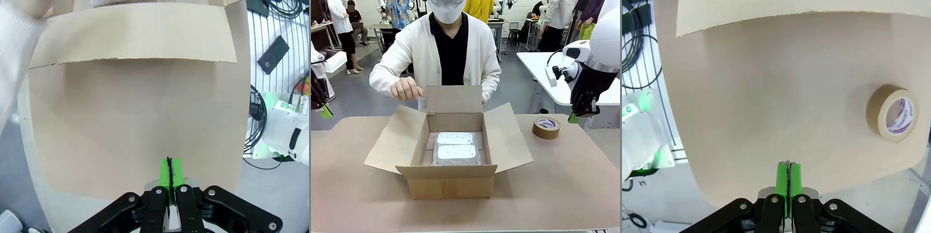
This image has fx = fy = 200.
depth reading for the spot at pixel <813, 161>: 42.2 cm.
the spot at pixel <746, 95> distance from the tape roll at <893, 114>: 32.3 cm.
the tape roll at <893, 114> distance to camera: 40.5 cm.
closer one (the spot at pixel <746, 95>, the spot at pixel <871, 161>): The spot at pixel <746, 95>.
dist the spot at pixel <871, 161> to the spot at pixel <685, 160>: 51.7 cm.
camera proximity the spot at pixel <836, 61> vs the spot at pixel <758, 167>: The spot at pixel <836, 61>.
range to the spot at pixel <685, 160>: 55.8 cm.
